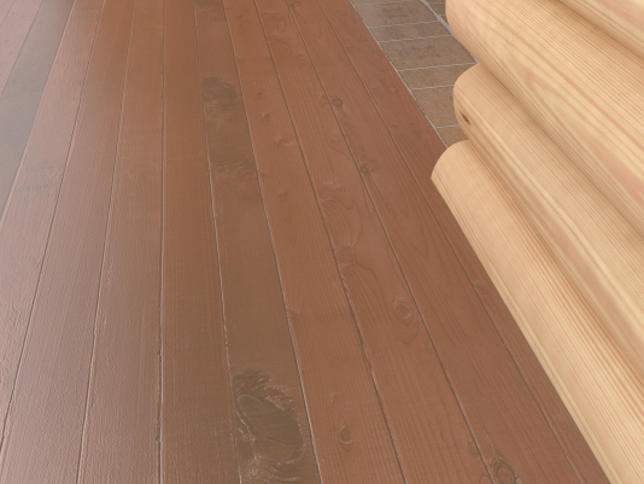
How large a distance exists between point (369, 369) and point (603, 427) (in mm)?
676

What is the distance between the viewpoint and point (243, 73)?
17.6ft

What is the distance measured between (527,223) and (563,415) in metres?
0.77

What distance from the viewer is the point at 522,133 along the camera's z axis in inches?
128

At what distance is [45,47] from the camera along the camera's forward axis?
19.6 feet

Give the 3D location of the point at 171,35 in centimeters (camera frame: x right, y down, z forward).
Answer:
(-86, -118, 605)

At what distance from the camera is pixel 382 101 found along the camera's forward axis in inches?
191

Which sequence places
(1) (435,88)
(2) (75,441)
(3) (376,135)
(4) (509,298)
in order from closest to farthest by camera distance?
(2) (75,441) < (4) (509,298) < (3) (376,135) < (1) (435,88)

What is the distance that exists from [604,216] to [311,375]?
0.89m

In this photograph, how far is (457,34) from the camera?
3.69 m

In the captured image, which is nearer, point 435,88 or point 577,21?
point 577,21

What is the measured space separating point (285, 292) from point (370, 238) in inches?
17.2

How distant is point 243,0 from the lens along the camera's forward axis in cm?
669

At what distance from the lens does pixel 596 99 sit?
2446mm

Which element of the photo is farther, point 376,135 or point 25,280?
point 376,135

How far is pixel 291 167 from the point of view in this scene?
4.23 meters

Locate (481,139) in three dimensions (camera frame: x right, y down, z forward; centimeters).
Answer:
(54, -34, 357)

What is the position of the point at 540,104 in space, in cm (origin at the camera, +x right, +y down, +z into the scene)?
(57, -36, 274)

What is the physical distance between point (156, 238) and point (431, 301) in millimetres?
1049

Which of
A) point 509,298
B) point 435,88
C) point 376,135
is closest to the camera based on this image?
point 509,298

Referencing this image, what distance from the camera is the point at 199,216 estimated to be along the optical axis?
3869 mm

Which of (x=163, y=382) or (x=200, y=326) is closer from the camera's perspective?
(x=163, y=382)

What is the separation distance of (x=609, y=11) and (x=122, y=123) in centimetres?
290
